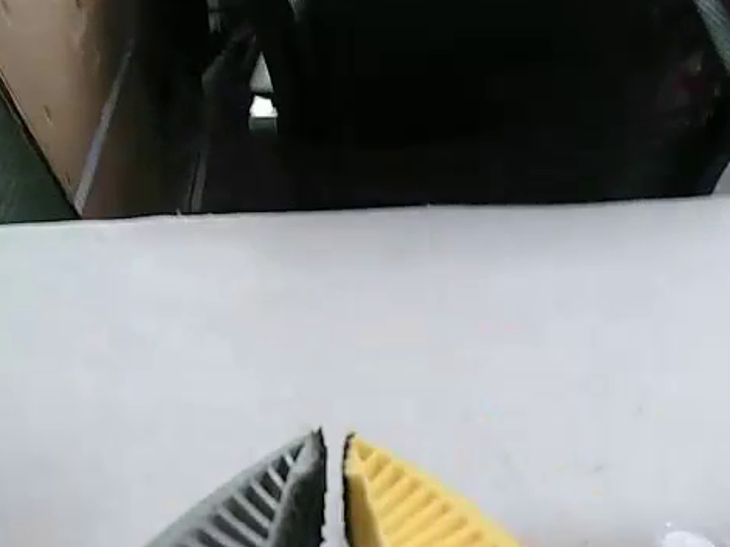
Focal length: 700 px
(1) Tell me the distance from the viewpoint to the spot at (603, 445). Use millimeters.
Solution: The depth of the spot at (603, 445) is 339 mm.
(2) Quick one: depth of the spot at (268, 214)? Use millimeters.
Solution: The estimated depth of the spot at (268, 214) from the camera is 434 mm.
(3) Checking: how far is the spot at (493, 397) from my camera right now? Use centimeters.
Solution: The spot at (493, 397) is at a depth of 35.5 cm.
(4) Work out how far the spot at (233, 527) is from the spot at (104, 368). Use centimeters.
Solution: Straight-line distance, the spot at (233, 527) to the spot at (104, 368): 29.7 cm.
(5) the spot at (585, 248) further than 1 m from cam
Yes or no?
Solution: No.
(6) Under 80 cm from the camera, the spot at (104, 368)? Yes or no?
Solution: Yes.
